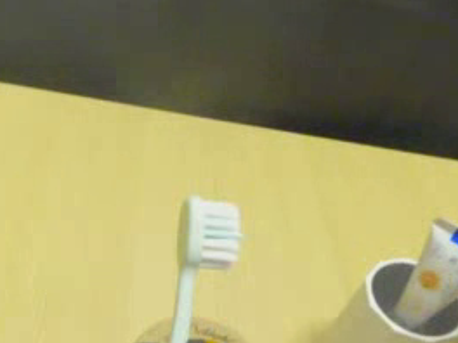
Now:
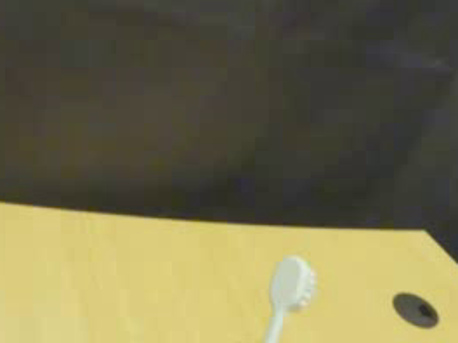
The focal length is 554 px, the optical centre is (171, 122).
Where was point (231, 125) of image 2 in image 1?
[422, 83]
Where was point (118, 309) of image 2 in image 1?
[346, 210]
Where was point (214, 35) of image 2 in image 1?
[409, 17]
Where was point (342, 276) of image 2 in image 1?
out of view
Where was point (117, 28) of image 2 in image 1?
[342, 11]
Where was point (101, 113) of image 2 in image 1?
[330, 71]
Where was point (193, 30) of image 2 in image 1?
[395, 13]
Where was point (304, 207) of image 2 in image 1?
out of view
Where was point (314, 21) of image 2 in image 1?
out of view
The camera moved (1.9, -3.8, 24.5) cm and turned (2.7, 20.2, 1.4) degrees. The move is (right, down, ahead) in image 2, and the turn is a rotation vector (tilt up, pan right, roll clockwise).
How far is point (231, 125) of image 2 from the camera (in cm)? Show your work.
Match in image 1: (422, 83)
Lens distortion: too large to triangulate
Depth by eye ≈ 59.8 cm
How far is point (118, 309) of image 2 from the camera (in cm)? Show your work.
Match in image 1: (346, 210)
Lens distortion: too large to triangulate
Depth by eye ≈ 39.2 cm
